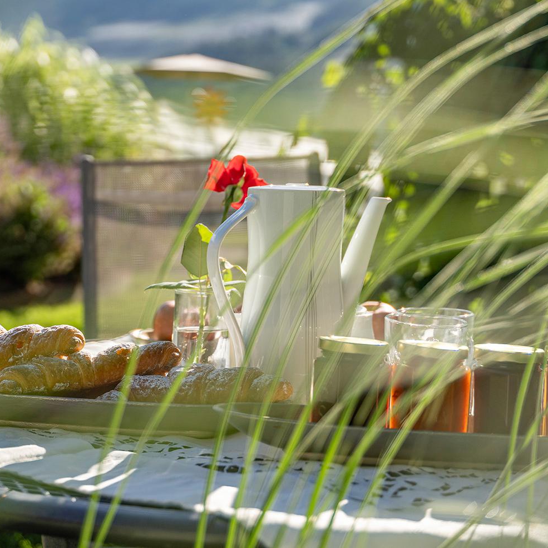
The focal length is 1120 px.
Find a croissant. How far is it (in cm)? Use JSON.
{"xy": [208, 386], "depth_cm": 96.4}
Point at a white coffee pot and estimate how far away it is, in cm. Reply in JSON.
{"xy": [294, 276], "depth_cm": 101.3}
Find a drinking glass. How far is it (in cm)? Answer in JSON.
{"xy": [429, 368], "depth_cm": 85.3}
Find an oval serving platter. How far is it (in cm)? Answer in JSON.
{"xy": [445, 442], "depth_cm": 86.1}
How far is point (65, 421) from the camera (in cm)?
96.4
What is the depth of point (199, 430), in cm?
94.6
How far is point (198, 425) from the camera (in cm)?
94.2
